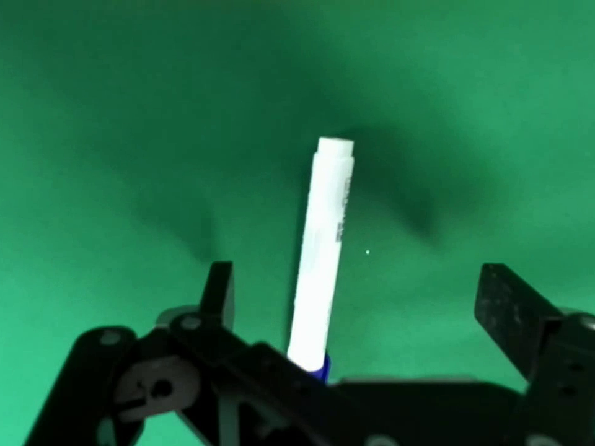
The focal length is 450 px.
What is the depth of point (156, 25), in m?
0.159
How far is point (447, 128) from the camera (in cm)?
18.1
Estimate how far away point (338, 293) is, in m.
0.197
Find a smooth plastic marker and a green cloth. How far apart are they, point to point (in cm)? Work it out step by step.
Smooth plastic marker: pixel (333, 161), depth ≈ 16.8 cm
Green cloth: pixel (98, 127), depth ≈ 16.7 cm
Difference in the image plane ≈ 8.7 cm
Depth difference = 16.8 − 16.7 = 0.1 cm
Distance = √(difference in the image plane² + depth difference²) = √(8.7² + 0.1²) = 8.7 cm
